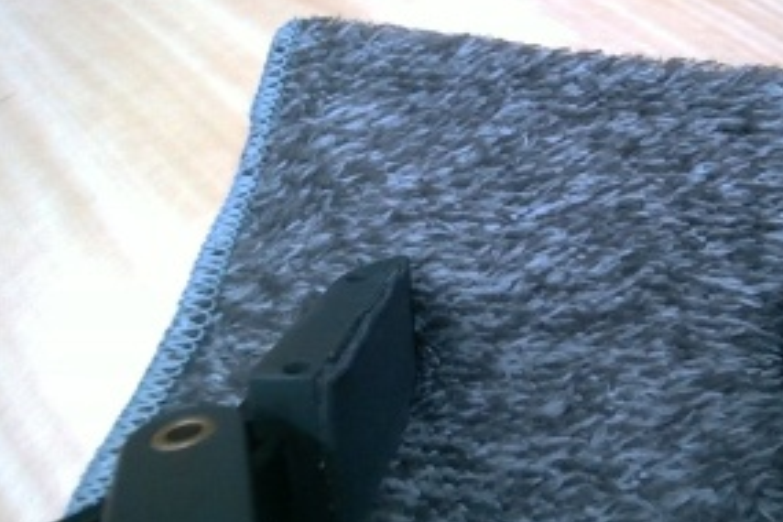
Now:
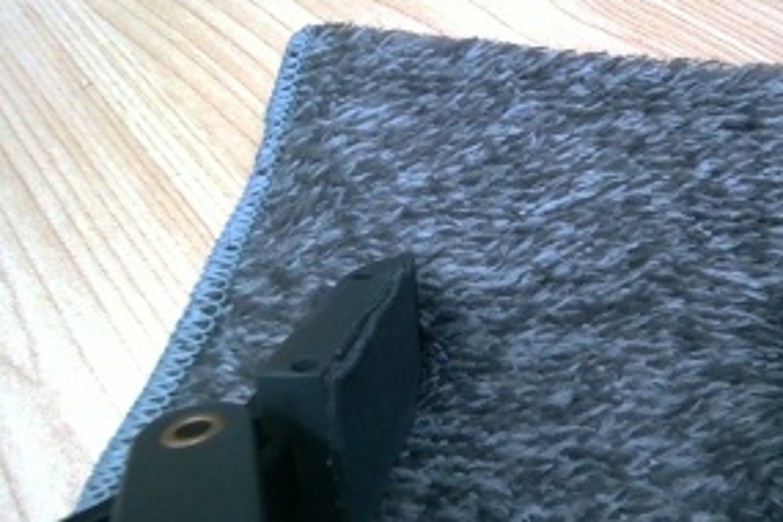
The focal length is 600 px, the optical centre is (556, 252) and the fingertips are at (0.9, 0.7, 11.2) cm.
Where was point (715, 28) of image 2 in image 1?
[667, 33]
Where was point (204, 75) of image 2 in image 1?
[130, 87]
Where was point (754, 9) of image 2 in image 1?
[708, 12]
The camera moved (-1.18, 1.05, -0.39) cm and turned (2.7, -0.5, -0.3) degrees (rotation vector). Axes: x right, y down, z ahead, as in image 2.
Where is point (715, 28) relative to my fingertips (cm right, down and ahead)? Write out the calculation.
Match in image 1: (667, 33)
Lens distortion: small
With the camera's turn undone = (667, 33) rotated by (-2.7, 0.5, 0.3) degrees = (672, 65)
Parallax in x = 672 − 715 = -43 px
Pixels from centre = 672 − 556 = 116 px
Depth = (focal length × move right − pixels from centre × move ahead) ÷ parallax = (600 × (-1.18) − 116 × (-0.39)) ÷ (-43) = (-708 − (-45.24)) ÷ (-43) = -662.76 ÷ (-43) = 15.4 cm
Right of the camera = (x − centre x) × depth ÷ focal length = (715 − 556) × 15.4 ÷ 600 = 4.1 cm
Down from the camera = (y − centre y) × depth ÷ focal length = (28 − 252) × 15.4 ÷ 600 = -5.7 cm
Offset = (right, down, depth) − fingertips = (4.1, -5.7, 15.4) − (0.9, 0.7, 11.2) = (3.2, -6.4, 4.2) cm
Between the fingers? no
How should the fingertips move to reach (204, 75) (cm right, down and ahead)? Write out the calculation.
Match in image 1: (130, 87)
Lens distortion: small
With the camera's turn undone = (130, 87) rotated by (-2.7, 0.5, 0.3) degrees = (144, 116)
Parallax in x = 144 − 204 = -60 px
Pixels from centre = 144 − 556 = -412 px
Depth = (focal length × move right − pixels from centre × move ahead) ÷ parallax = (600 × (-1.18) − (-412) × (-0.39)) ÷ (-60) = (-708 − 160.68) ÷ (-60) = -868.68 ÷ (-60) = 14.5 cm
Right of the camera = (x − centre x) × depth ÷ focal length = (204 − 556) × 14.5 ÷ 600 = -8.5 cm
Down from the camera = (y − centre y) × depth ÷ focal length = (75 − 252) × 14.5 ÷ 600 = -4.3 cm
Offset = (right, down, depth) − fingertips = (-8.5, -4.3, 14.5) − (0.9, 0.7, 11.2) = (-9.4, -5.0, 3.3) cm
Between the fingers? no
